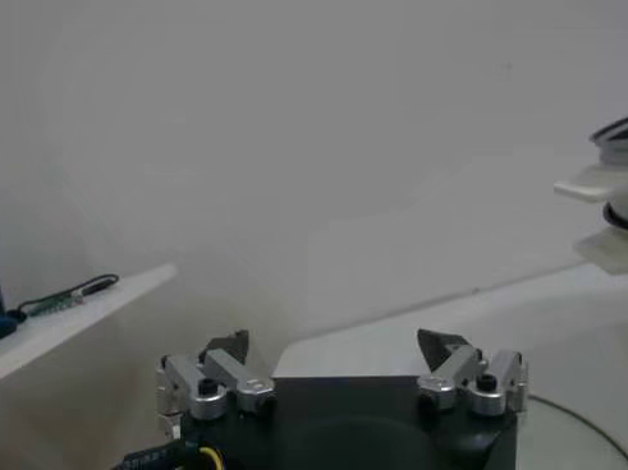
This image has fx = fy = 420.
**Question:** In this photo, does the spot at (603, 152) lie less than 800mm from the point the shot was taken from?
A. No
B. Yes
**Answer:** B

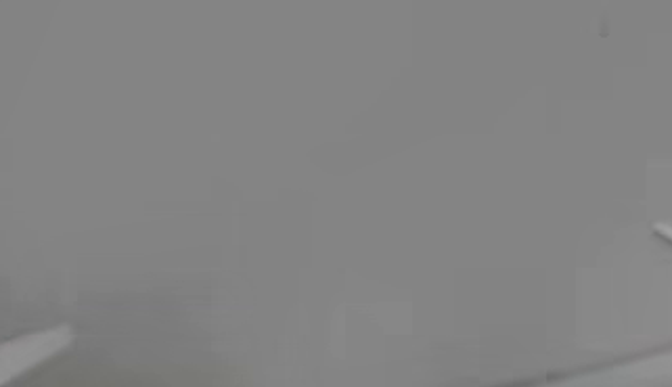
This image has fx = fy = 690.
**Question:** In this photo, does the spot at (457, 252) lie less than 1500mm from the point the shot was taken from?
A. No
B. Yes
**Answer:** B

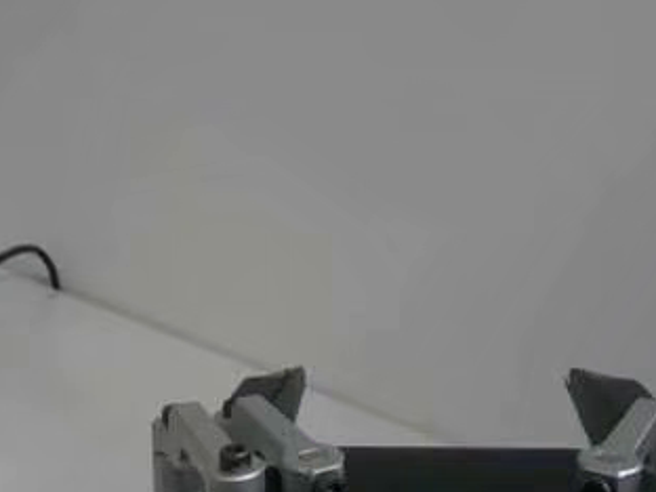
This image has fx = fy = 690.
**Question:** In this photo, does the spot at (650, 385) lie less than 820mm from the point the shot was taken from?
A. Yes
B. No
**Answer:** A

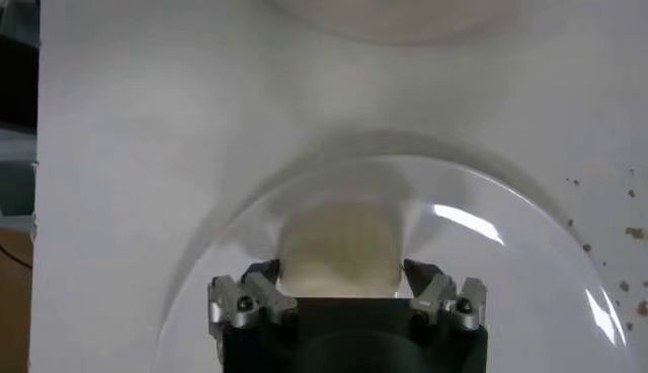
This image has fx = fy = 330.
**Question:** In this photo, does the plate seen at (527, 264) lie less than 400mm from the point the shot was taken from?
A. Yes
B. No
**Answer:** A

